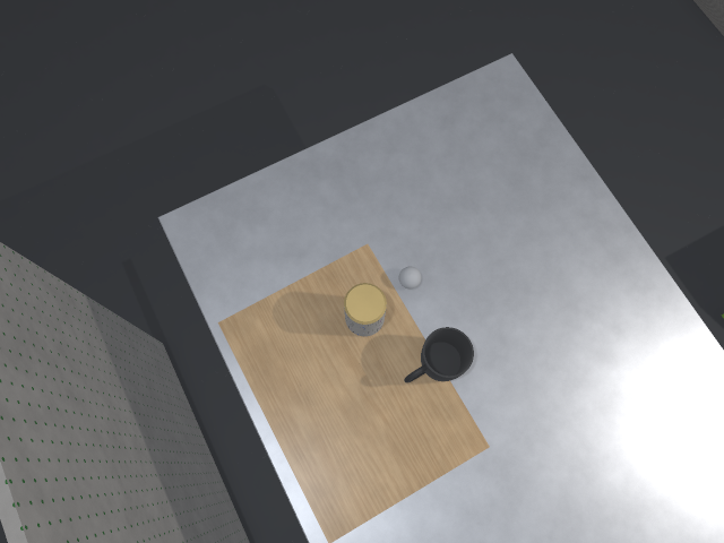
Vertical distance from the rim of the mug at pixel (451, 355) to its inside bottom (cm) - 8.9 cm
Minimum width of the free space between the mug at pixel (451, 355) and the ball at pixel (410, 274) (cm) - 10.2 cm
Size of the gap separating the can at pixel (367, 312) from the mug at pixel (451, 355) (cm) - 8.3 cm
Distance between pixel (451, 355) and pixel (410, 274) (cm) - 16.9 cm
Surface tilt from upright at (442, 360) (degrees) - 90 degrees
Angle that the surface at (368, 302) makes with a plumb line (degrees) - 90 degrees
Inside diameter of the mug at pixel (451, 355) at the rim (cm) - 8.1 cm
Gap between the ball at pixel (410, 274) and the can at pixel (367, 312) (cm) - 5.4 cm
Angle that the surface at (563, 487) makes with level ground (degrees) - 0 degrees
